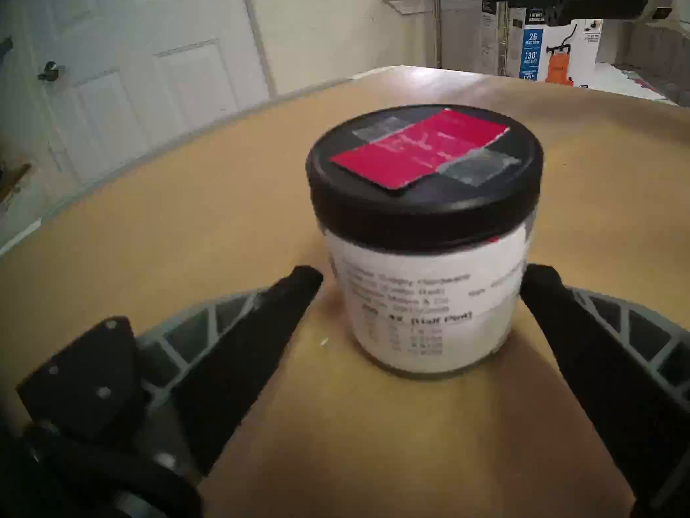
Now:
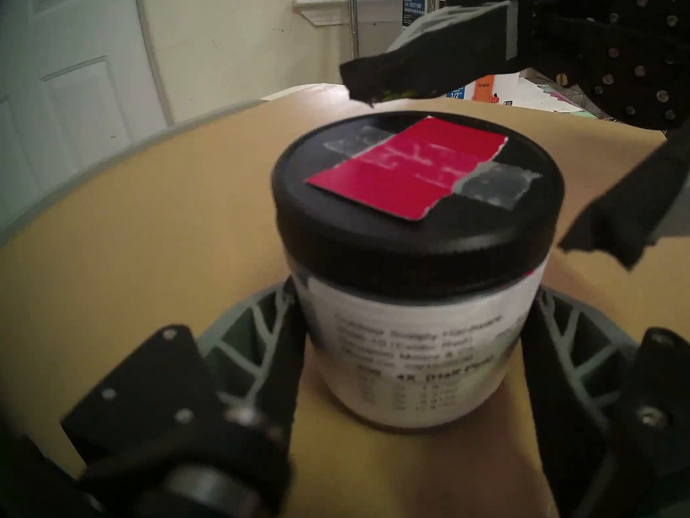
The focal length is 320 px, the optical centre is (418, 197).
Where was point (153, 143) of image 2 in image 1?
[263, 108]
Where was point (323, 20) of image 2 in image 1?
[409, 9]
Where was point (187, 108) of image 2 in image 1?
[287, 87]
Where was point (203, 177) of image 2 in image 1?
[299, 132]
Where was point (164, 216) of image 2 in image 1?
[270, 155]
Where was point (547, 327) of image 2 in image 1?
on the gripper
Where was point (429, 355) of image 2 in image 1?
moved
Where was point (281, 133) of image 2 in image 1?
[359, 104]
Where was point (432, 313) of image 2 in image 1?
moved
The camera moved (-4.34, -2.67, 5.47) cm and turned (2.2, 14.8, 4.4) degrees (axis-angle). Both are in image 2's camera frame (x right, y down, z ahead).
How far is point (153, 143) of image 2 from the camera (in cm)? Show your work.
Match in image 1: (263, 108)
Lens distortion: too large to triangulate
Depth by eye ≈ 25.9 cm
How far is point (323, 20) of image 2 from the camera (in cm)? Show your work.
Match in image 1: (409, 9)
Lens distortion: too large to triangulate
Depth by eye ≈ 87.2 cm
